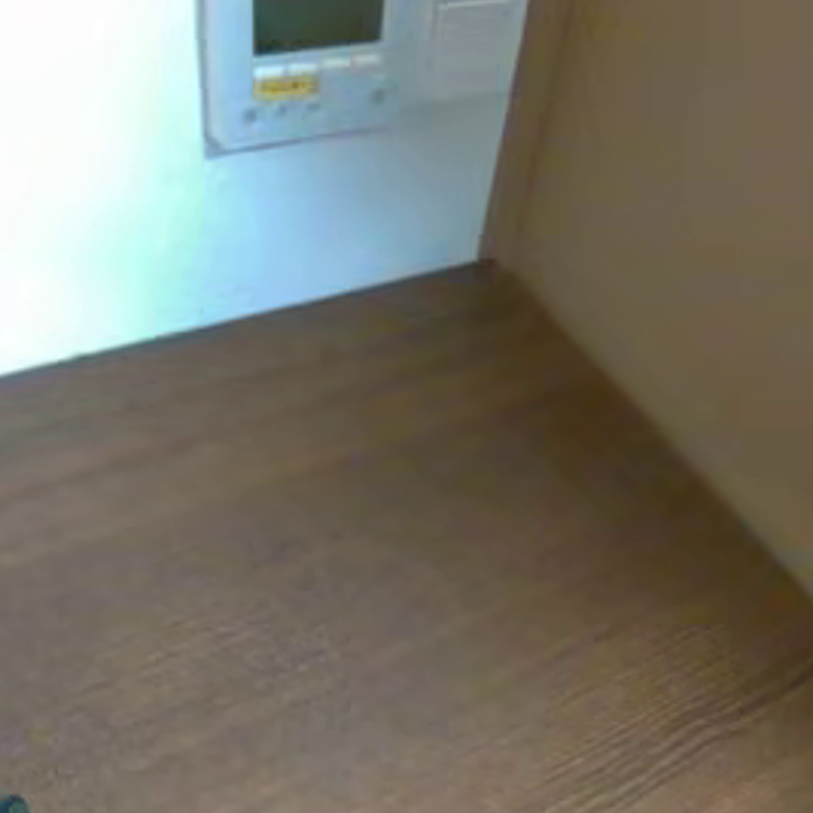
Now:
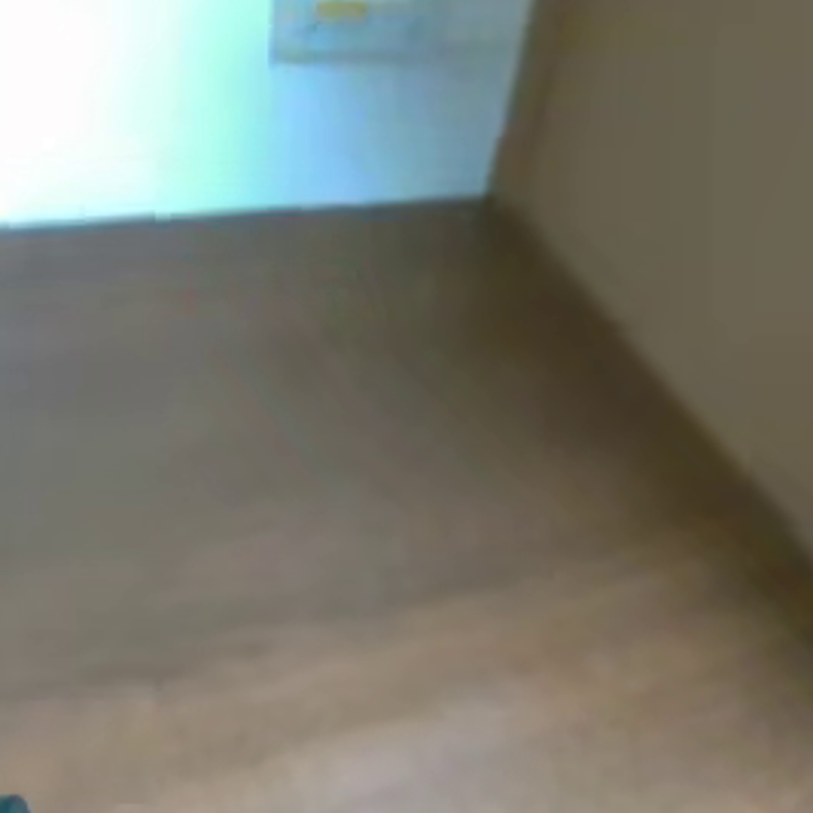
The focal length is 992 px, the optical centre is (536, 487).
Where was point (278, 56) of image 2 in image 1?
[216, 149]
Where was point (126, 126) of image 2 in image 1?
[38, 261]
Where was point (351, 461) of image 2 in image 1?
[373, 683]
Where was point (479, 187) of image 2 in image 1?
[473, 252]
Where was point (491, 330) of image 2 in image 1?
[514, 453]
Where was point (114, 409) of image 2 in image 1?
[68, 658]
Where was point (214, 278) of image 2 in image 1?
[173, 434]
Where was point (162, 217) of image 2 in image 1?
[99, 354]
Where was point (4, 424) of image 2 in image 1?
out of view
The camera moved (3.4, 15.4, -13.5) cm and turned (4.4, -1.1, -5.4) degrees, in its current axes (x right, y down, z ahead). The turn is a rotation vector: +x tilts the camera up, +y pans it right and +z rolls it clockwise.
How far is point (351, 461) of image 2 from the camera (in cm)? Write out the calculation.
Match in image 1: (373, 683)
Lens distortion: small
Without the rotation = (373, 683) rotated by (-4.4, 1.1, 5.4) degrees = (368, 747)
Parallax in y = 747 − 461 = 286 px
Pixels from centre = 747 − 487 = 260 px
Depth = (focal length × move down − pixels from centre × move ahead) ÷ parallax = (992 × 15.4 − 260 × (-13.5)) ÷ 286 = (15276.8 − (-3510)) ÷ 286 = 18786.8 ÷ 286 = 65.7 cm
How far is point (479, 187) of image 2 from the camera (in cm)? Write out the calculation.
Match in image 1: (473, 252)
Lens distortion: small
Without the rotation = (473, 252) rotated by (-4.4, 1.1, 5.4) degrees = (511, 327)
Parallax in y = 327 − 187 = 140 px
Pixels from centre = 327 − 487 = -160 px
Depth = (focal length × move down − pixels from centre × move ahead) ÷ parallax = (992 × 15.4 − (-160) × (-13.5)) ÷ 140 = (15276.8 − 2160) ÷ 140 = 13116.8 ÷ 140 = 93.7 cm
